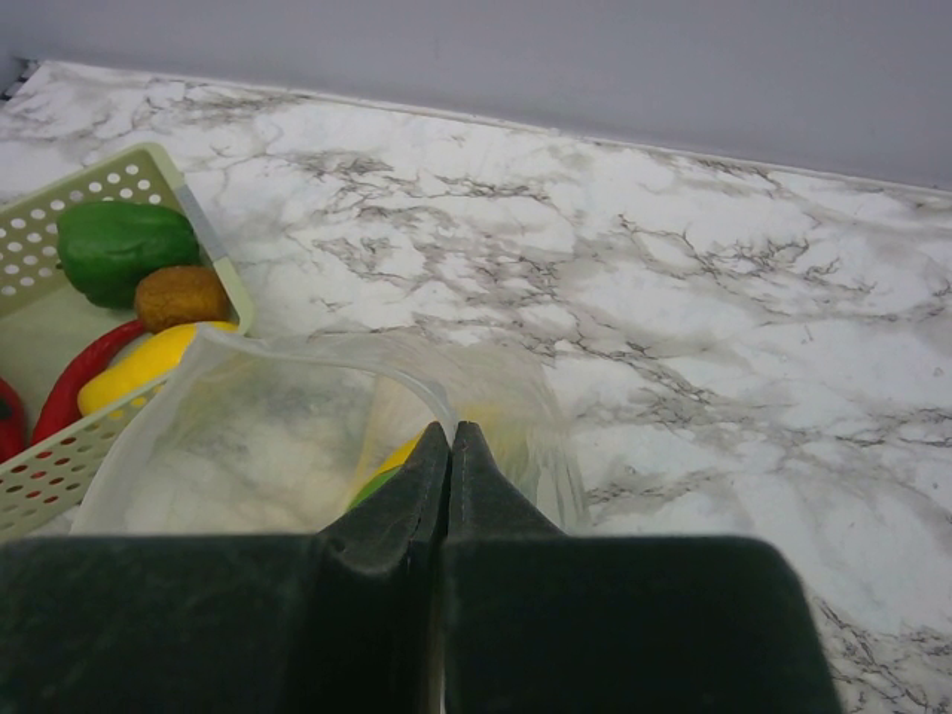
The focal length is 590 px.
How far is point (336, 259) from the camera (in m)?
0.483
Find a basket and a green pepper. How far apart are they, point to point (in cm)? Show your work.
Basket: pixel (48, 320), depth ≈ 46.9 cm
Green pepper: pixel (113, 241), depth ≈ 41.7 cm
Offset across the image ≈ 10.2 cm
Depth offset = 46.9 − 41.7 = 5.2 cm
Distance = √(offset across the image² + depth offset²) = √(10.2² + 5.2²) = 11.4 cm
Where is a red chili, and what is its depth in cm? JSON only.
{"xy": [61, 409], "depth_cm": 40.4}
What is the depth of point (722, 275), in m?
0.451
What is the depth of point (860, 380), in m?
0.405
